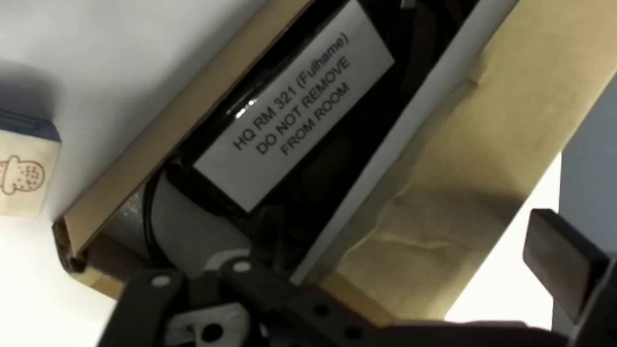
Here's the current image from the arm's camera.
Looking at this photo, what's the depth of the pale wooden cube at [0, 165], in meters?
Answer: 0.155m
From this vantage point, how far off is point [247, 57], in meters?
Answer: 0.195m
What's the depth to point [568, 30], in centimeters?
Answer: 14.5cm
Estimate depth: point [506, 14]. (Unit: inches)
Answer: 5.6in
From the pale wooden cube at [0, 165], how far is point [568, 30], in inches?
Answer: 7.7in
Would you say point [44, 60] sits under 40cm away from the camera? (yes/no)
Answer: Yes
